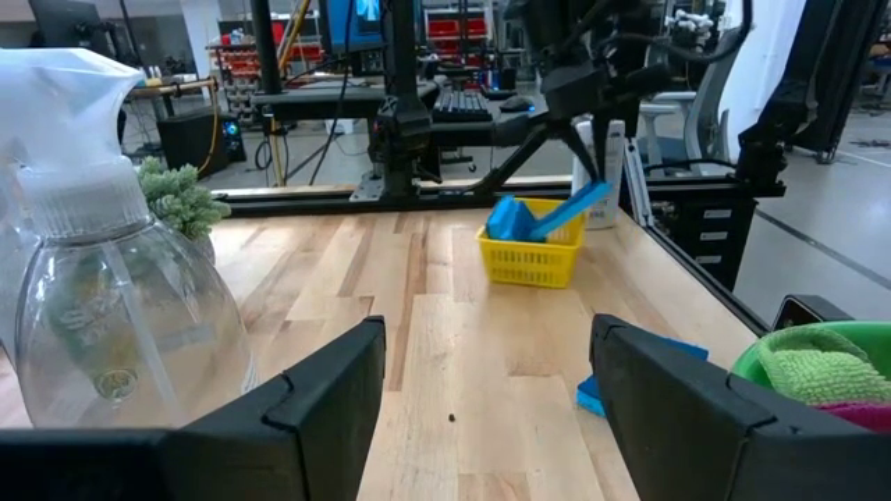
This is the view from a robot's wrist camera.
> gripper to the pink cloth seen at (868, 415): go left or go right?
right
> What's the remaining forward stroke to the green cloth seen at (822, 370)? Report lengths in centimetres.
2.9
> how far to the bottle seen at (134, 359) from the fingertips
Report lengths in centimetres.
14.0
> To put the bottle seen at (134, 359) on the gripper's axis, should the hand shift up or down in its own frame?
down
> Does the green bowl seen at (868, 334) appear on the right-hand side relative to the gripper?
yes
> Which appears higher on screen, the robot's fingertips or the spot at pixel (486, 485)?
the robot's fingertips
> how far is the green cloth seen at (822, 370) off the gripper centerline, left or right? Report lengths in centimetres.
right by 11.3
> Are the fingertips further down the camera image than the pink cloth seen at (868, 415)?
no
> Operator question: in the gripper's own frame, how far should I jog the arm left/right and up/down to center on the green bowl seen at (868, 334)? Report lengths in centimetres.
right by 17.0, then down by 4.3
